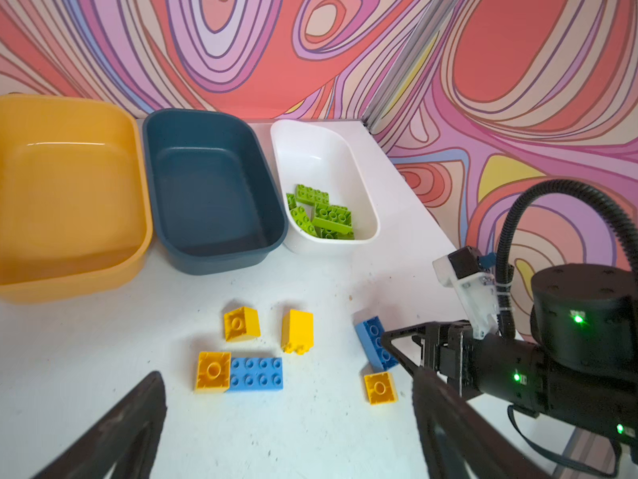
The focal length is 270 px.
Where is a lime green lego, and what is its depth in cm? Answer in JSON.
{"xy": [308, 195], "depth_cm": 48.1}
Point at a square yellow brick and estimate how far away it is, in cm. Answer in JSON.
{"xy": [242, 320], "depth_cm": 32.3}
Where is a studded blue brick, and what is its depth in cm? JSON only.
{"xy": [255, 373], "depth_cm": 30.0}
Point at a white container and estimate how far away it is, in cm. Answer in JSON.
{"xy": [316, 163], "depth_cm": 55.4}
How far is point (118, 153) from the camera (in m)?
0.399
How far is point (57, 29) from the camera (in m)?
0.351
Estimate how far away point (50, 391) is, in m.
0.250
